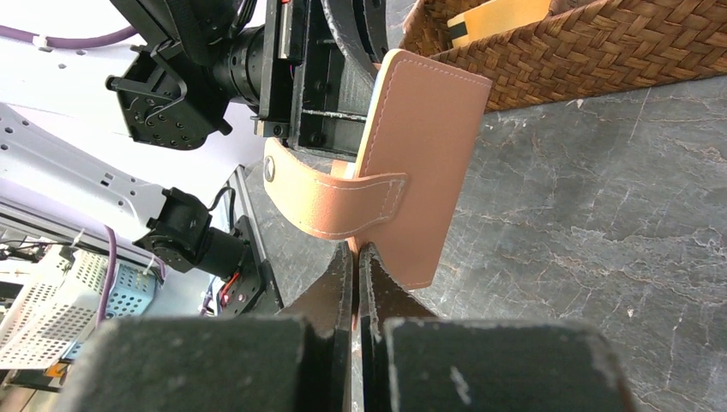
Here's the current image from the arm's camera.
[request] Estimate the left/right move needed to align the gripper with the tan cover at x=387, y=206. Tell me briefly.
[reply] From here, 0.010 m to the right.
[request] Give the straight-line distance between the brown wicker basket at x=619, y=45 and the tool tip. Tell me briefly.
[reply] 0.211 m from the fingertips.
